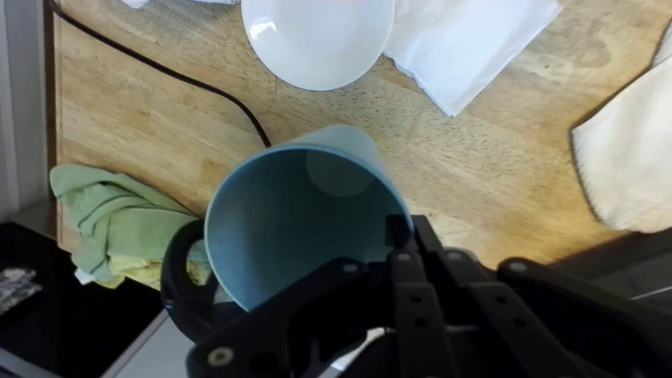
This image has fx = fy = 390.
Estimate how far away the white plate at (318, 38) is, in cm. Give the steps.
Physical size ≈ 15.2 cm
Edge pixels: (251, 45), (384, 45)
Size in pixels = 384 - 251 = 133 px
Depth = focal length × physical size / size in pixels = 390 × 15.2 / 133 = 44.6 cm
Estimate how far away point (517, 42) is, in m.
0.395
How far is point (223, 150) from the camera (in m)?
0.534
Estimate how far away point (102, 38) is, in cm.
49.2
